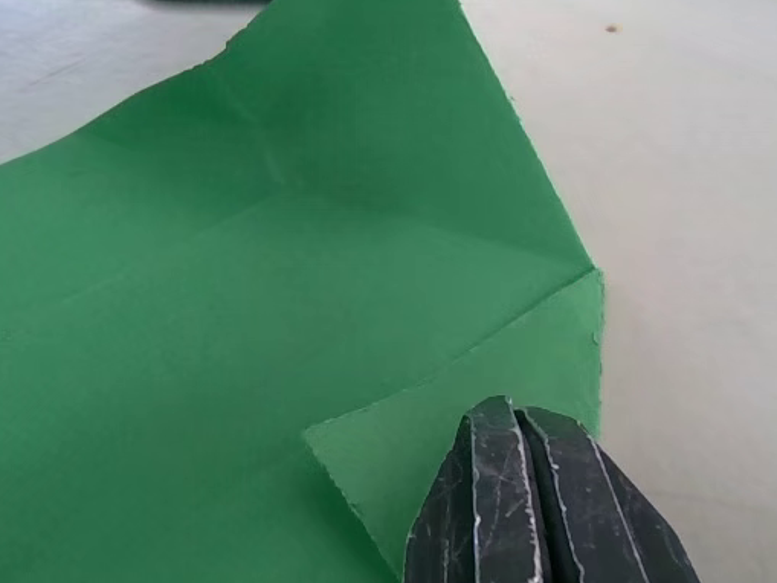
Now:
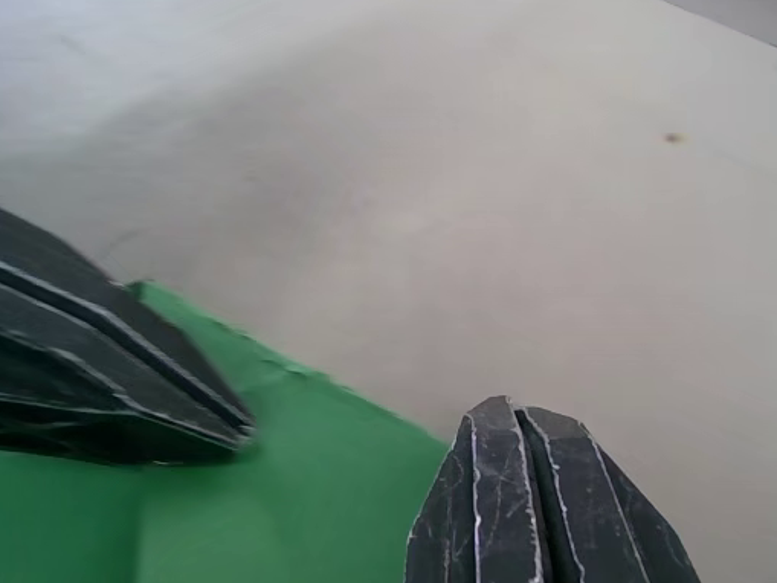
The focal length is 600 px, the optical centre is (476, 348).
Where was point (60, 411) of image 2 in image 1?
moved
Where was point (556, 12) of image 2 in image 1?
out of view
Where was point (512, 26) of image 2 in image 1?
out of view
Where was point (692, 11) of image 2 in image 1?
out of view
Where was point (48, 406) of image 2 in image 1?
moved
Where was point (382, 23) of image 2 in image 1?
out of view
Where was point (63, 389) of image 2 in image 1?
moved
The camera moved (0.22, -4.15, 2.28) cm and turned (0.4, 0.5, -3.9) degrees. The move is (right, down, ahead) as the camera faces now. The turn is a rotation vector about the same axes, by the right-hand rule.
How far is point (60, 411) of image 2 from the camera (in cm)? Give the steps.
Match in image 1: it moved, so can't triangulate
Depth by eye ≈ 8.5 cm
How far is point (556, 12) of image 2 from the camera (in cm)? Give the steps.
Match in image 1: out of view, so can't triangulate
Depth by eye ≈ 22.3 cm
